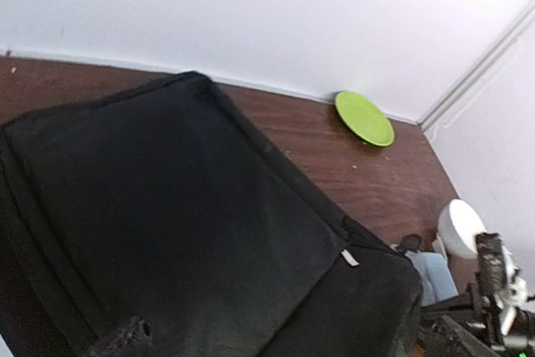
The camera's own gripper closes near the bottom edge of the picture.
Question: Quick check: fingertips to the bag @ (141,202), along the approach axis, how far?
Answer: About 19.3 cm.

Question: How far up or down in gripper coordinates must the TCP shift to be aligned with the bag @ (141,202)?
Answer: 6.5 cm down.

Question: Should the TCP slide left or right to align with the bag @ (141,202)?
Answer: Left.

